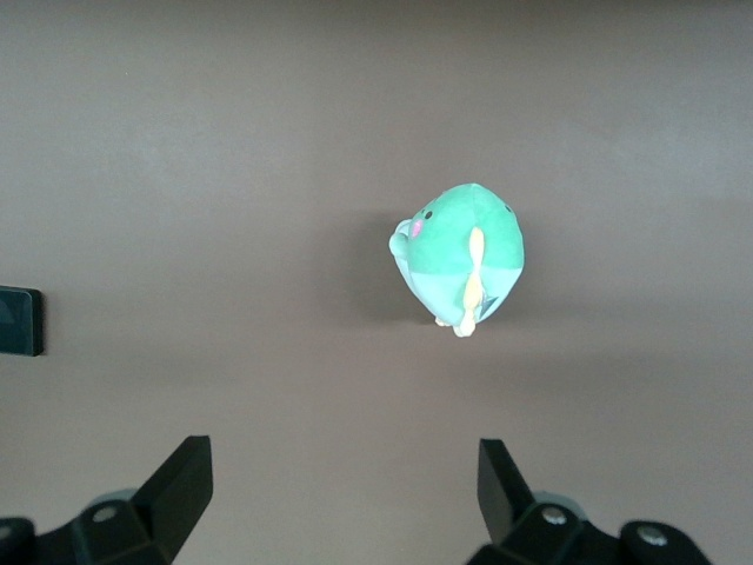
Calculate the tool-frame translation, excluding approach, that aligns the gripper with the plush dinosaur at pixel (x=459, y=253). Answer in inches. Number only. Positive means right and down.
(3.1, -2.4)
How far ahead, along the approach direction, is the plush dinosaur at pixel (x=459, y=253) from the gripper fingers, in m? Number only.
0.217
